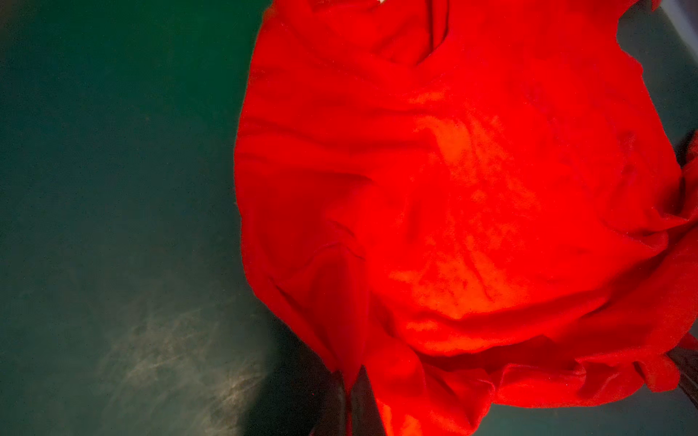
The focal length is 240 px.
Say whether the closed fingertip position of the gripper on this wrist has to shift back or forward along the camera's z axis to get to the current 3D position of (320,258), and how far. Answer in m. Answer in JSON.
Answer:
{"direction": "forward", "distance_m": 0.039}

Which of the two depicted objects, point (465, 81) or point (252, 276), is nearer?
point (252, 276)

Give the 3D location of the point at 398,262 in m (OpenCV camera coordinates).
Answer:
(0.034, 0.023, 0.155)

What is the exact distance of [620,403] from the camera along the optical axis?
0.684 ft

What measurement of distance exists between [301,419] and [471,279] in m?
0.140

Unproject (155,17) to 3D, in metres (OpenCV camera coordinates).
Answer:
(-0.108, -0.110, 0.138)

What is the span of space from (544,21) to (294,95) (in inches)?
9.70

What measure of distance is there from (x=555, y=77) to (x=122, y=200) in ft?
1.122

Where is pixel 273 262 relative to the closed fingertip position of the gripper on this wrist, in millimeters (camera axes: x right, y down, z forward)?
(-40, -31, 42)

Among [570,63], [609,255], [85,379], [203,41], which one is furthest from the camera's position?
[570,63]

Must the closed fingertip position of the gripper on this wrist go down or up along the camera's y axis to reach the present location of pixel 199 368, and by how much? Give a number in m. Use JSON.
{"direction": "down", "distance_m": 0.024}

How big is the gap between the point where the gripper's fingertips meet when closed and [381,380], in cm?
5.5

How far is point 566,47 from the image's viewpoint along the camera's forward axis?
9.00 inches

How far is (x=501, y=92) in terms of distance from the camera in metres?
0.199

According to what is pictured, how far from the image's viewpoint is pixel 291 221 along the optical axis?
13.9 centimetres

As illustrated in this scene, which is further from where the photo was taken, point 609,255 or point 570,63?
point 570,63

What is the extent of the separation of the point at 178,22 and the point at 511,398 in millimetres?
305

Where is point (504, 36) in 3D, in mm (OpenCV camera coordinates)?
(134, -149, 206)

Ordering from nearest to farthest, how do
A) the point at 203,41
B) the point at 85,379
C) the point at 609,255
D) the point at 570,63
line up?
the point at 85,379 < the point at 203,41 < the point at 609,255 < the point at 570,63

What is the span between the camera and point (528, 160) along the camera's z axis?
202mm

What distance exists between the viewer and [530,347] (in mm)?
179

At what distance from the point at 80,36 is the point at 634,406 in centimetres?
46.8

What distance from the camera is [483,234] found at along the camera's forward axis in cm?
18.1

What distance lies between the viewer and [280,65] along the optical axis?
153mm

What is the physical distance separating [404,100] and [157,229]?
0.170 m

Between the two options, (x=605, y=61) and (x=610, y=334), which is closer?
(x=610, y=334)

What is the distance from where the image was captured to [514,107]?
203 millimetres
